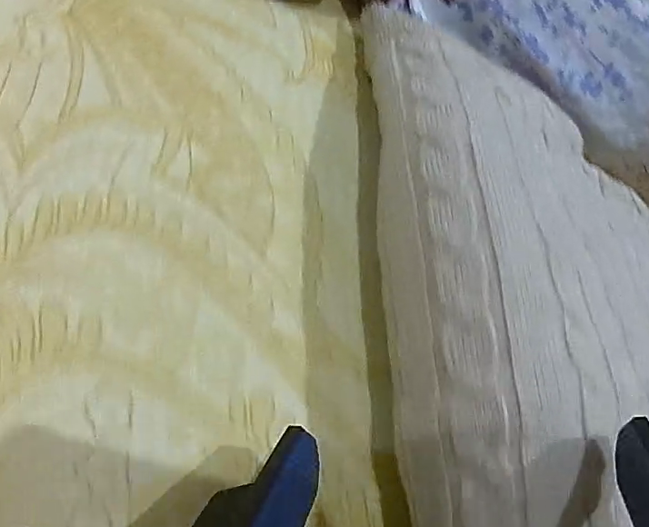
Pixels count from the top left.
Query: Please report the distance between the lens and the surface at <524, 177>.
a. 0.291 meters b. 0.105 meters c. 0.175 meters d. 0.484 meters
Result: c
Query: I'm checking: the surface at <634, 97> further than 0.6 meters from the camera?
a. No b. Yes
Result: a
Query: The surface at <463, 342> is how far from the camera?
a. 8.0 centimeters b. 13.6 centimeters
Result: b
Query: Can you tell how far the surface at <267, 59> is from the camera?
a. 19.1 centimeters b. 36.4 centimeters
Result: a
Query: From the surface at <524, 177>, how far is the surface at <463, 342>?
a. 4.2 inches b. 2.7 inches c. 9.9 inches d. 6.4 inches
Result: b
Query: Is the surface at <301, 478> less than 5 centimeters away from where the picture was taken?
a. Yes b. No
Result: b
